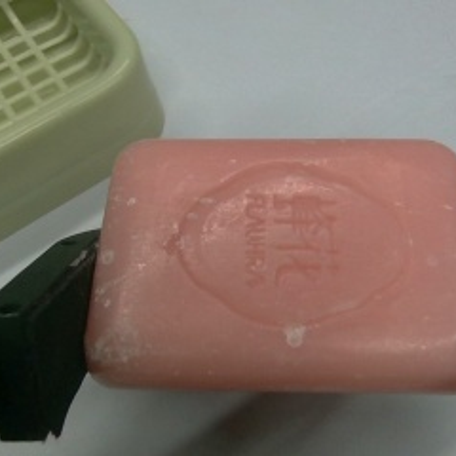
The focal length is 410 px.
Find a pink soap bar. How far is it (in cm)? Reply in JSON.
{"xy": [291, 270], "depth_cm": 7.3}
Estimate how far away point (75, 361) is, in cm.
7.3
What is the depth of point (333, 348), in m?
0.068
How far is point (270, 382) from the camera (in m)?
0.068
